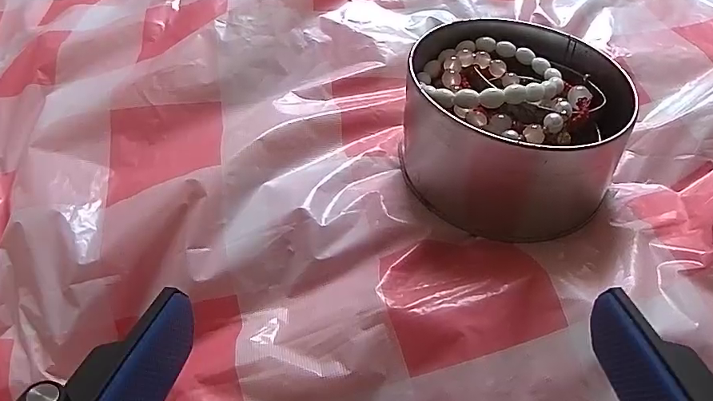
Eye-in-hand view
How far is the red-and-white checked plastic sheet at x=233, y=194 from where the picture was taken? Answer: Approximately 0.191 metres.
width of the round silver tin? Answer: Approximately 0.087 metres.
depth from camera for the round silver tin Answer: Approximately 0.168 metres.
